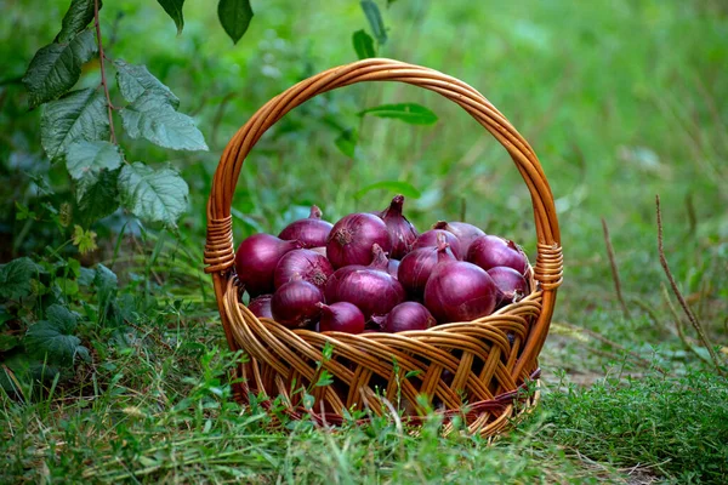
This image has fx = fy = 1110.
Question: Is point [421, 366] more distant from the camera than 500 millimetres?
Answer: Yes

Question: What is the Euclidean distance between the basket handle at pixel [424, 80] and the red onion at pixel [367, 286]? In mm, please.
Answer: 193

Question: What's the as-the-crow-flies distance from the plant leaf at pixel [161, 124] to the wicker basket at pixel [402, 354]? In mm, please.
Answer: 287

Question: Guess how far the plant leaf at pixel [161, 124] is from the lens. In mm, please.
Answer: 962

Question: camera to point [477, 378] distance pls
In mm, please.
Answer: 989

